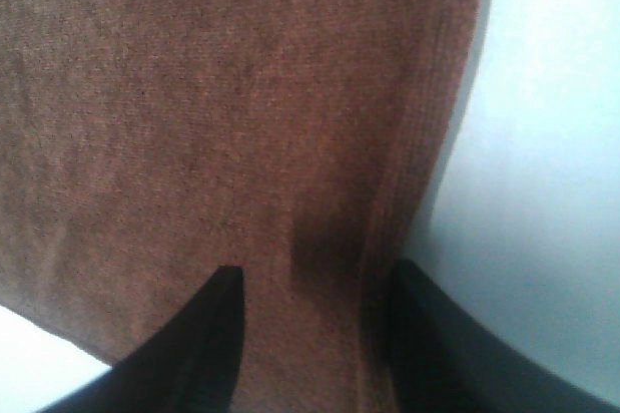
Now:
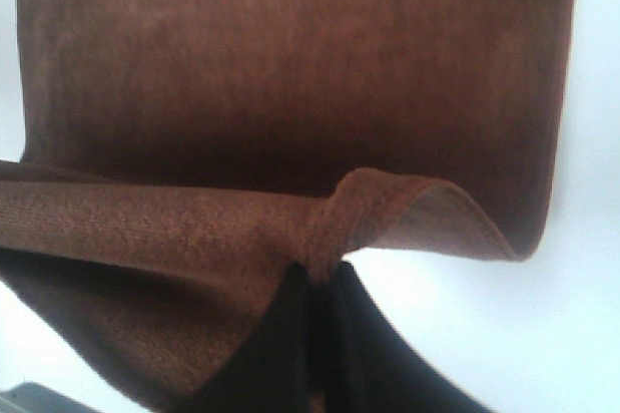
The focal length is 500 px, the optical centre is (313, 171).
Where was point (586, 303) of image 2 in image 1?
out of view
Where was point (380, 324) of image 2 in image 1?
on the gripper
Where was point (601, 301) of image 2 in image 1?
out of view
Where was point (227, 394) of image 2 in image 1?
on the gripper
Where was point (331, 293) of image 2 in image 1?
on the gripper
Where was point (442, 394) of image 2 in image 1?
on the gripper
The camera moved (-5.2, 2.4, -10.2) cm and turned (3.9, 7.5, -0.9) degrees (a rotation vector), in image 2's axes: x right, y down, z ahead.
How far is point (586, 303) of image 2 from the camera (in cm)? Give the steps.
Match in image 1: out of view, so can't triangulate
Depth by eye ≈ 20.2 cm
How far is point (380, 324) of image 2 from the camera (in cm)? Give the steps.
Match in image 1: it moves with the camera, so can't triangulate
Depth by eye ≈ 8.9 cm
